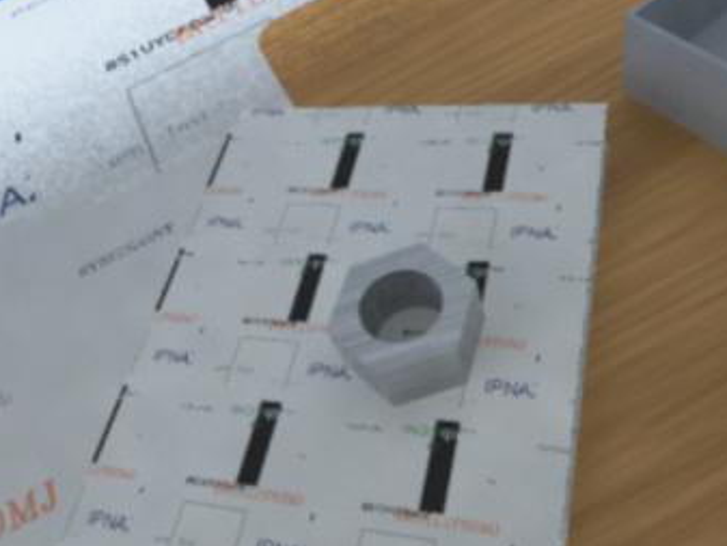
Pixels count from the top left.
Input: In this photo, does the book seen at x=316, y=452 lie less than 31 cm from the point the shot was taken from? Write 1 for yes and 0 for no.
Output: 1
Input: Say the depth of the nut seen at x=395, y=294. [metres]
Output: 0.246 m
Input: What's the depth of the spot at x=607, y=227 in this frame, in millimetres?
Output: 276 mm
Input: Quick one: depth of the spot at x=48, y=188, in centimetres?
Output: 36.3 cm
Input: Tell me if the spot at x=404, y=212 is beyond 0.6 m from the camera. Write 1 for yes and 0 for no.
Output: 0
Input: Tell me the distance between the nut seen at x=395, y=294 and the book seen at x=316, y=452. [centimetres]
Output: 5.2 cm
